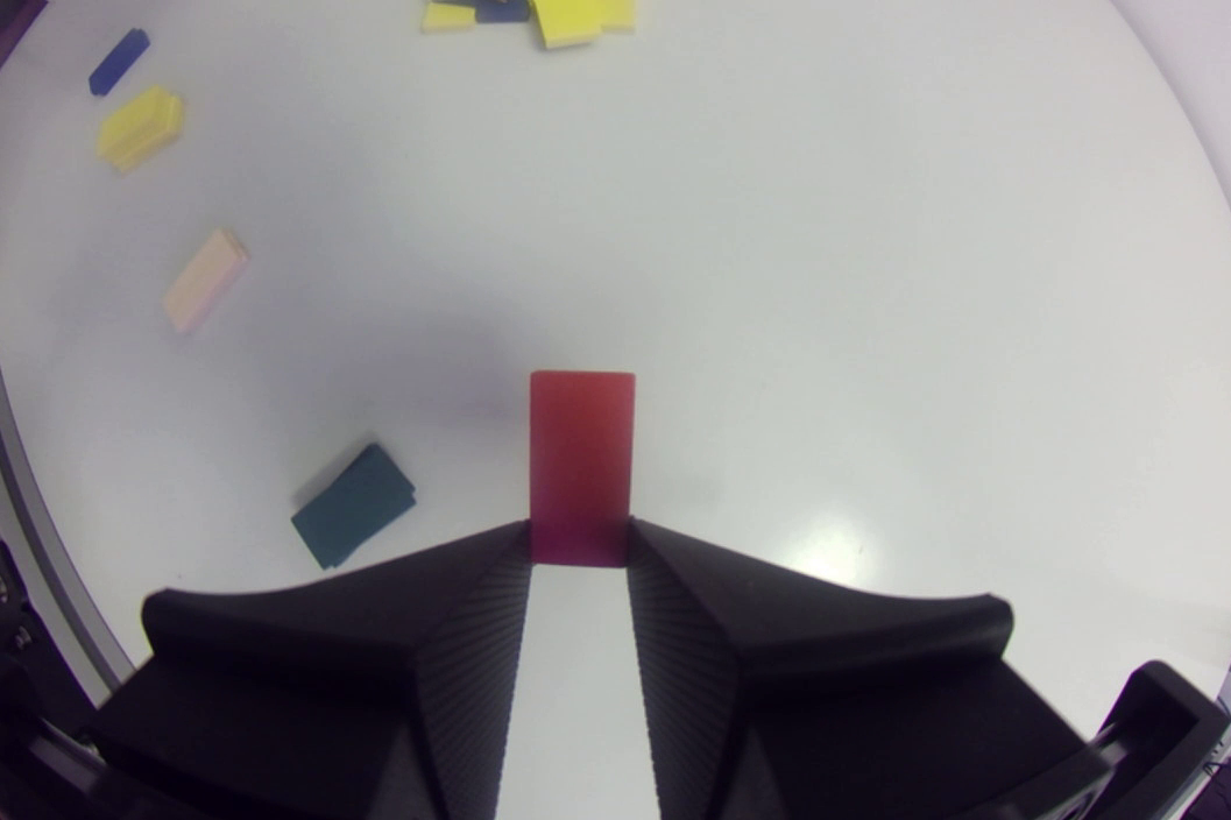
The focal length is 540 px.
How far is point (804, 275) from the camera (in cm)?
17.2
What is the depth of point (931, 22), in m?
0.178
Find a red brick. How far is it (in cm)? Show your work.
Location: (582, 461)
Endpoints: (582, 372), (582, 566)
Size in the image = 566 - 372 = 194 px
Real size ~ 4.9 cm
Distance from the camera = focal length * real size / size in the image = 540 * 4.9 / 194 = 13.6 cm
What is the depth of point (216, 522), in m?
0.167
